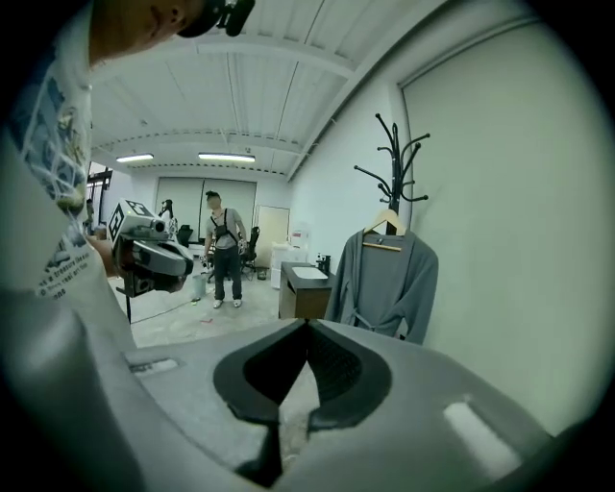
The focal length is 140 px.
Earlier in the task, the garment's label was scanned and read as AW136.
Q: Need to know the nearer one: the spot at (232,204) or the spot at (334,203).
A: the spot at (334,203)
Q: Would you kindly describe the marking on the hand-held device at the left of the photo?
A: It has a black and white square marker on it.
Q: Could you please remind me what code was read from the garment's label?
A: AW136.
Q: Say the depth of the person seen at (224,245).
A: 178 centimeters
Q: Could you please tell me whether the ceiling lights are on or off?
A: The ceiling lights are on.
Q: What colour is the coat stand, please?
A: Black.
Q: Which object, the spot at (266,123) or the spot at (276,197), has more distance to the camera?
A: the spot at (276,197)
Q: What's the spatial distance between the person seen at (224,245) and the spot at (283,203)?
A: 300 centimeters
